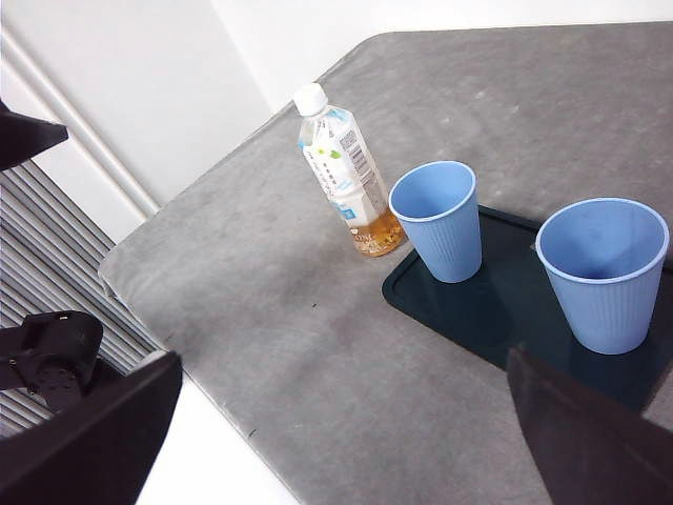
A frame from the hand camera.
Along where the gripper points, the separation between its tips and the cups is 11.7 in.
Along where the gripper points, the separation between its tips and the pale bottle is 15.2 in.
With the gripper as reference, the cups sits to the right.
